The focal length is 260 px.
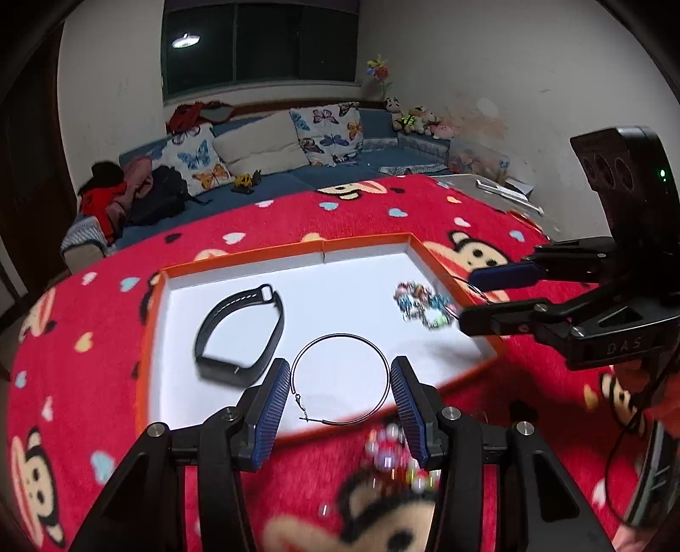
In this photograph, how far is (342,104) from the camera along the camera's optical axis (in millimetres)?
1623

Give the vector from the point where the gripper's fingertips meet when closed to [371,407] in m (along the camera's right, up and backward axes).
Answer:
(0.023, -0.051, -0.055)

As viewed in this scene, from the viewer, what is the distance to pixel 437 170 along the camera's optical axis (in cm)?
166.2

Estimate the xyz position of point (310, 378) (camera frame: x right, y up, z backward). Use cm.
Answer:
(-2.4, -6.6, -20.0)

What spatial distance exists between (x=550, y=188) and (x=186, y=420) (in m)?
2.177

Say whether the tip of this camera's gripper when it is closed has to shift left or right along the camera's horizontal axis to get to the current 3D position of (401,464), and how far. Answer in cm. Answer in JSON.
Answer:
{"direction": "right", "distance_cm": 4.1}

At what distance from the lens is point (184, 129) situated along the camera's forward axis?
1213 mm

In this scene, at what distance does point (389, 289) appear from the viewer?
0.920 ft

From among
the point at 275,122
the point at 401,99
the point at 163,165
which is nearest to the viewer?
the point at 163,165

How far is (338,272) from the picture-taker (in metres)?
0.295

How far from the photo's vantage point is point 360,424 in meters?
0.176

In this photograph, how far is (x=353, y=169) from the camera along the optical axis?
1582mm

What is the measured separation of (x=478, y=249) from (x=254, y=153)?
5.192ft

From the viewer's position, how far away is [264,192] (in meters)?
1.259

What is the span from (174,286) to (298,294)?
0.144m

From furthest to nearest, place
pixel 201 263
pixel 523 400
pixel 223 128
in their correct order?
pixel 223 128, pixel 201 263, pixel 523 400

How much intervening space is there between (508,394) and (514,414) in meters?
0.021

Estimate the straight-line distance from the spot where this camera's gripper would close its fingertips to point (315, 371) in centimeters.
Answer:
8.2

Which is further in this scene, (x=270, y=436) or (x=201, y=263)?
(x=201, y=263)

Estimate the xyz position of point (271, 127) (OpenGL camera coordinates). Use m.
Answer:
(-0.459, 1.118, -1.431)

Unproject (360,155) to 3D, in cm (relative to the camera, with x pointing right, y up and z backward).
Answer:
(15.3, 110.8, -185.7)

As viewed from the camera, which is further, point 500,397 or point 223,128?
point 223,128

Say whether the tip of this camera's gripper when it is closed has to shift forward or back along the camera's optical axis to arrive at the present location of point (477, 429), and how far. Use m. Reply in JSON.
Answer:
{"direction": "back", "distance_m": 0.063}

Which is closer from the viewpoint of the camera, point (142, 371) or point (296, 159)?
point (142, 371)

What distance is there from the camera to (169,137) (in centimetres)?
116.0

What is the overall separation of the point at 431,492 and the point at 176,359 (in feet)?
0.765

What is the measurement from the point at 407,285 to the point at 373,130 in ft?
7.172
